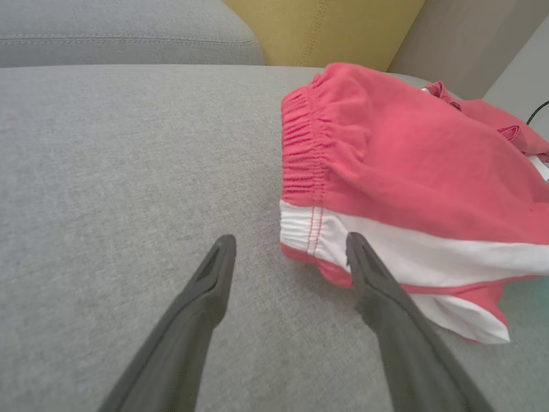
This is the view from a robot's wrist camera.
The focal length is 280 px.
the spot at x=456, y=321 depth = 0.144 meters
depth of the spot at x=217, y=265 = 0.090 meters
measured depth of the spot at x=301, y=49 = 0.539 meters
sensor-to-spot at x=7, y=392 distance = 0.089 meters
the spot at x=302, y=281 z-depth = 0.144 meters
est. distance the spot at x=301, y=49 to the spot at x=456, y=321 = 0.538 meters
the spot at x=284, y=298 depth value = 0.136 meters
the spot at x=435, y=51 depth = 0.615 meters
